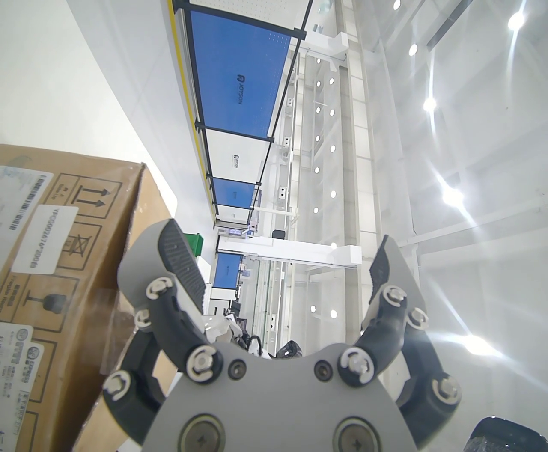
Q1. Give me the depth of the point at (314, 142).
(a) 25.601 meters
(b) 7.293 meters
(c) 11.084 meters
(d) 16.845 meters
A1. b

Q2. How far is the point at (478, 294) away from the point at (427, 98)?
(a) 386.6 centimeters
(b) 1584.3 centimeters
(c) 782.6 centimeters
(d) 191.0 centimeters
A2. a

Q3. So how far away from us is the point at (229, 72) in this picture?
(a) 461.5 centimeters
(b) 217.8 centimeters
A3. b

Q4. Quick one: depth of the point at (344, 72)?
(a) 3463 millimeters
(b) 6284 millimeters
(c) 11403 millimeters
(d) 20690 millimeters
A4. b

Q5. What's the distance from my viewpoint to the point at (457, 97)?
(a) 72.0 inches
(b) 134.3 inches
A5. b

